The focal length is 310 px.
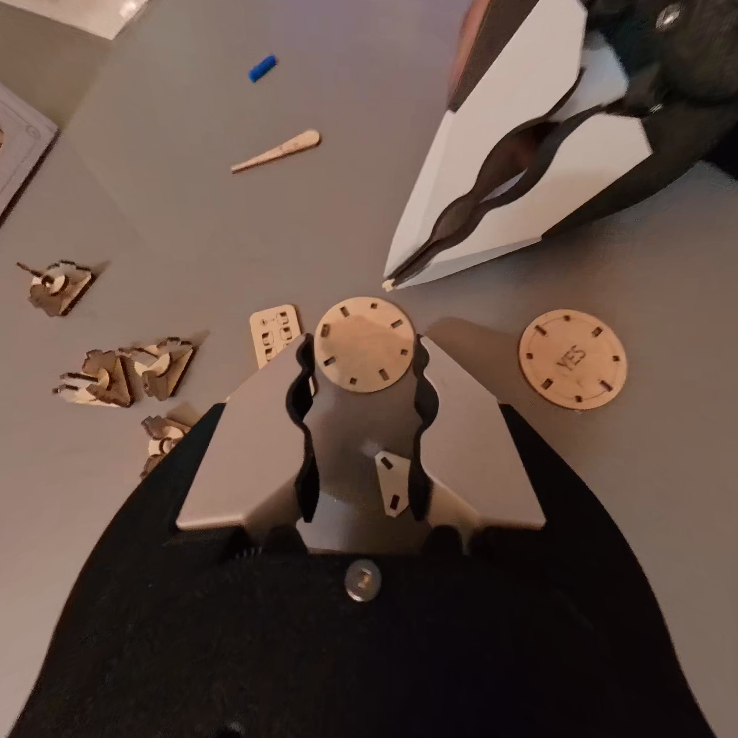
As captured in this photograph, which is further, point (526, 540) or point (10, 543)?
point (10, 543)

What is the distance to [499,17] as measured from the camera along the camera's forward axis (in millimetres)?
95

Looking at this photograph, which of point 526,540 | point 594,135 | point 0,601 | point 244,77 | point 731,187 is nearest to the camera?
point 526,540

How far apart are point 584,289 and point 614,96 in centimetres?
8.5

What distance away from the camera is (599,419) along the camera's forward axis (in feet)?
0.50

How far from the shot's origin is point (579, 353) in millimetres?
159

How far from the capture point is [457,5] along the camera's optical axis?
22.9 cm

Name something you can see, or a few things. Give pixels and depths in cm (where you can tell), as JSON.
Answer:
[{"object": "grey table", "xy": [180, 223], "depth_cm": 18.6}, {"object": "tapered stick", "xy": [279, 150], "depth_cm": 19.5}, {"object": "slotted wooden strip", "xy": [275, 331], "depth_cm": 16.5}, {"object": "small two-slot plate", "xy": [393, 485], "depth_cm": 14.5}, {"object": "peg", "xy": [386, 284]}, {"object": "plain slotted wooden disc", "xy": [365, 359], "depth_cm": 16.2}]

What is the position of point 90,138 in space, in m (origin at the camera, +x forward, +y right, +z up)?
(0.204, -0.183, 0.151)

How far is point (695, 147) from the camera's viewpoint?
0.11m

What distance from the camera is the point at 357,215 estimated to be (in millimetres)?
185

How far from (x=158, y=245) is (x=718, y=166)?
33.8 centimetres

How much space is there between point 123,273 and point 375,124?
0.18 metres

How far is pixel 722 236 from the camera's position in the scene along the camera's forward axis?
176mm

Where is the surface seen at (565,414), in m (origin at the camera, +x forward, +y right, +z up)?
(0.154, 0.097, -0.023)

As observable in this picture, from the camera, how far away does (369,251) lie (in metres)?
0.18

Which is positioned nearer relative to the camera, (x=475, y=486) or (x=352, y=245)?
(x=475, y=486)

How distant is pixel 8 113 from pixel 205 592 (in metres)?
0.30
